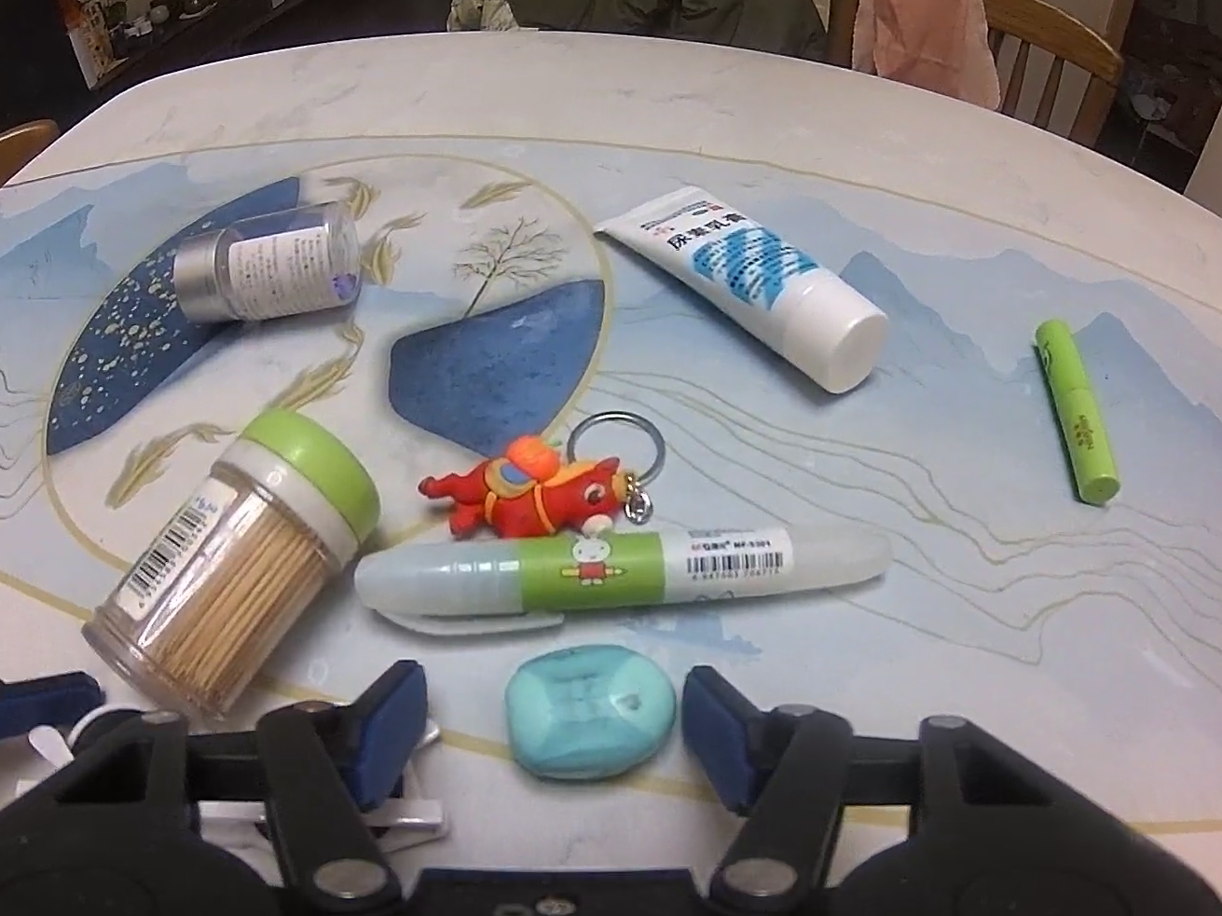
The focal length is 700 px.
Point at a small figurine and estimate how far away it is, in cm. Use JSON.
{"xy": [523, 492], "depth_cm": 19.2}
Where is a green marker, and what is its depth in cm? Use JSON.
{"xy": [1092, 463], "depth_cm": 19.0}
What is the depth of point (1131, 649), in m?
0.17
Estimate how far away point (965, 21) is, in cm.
66.5
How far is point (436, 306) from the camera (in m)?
0.26
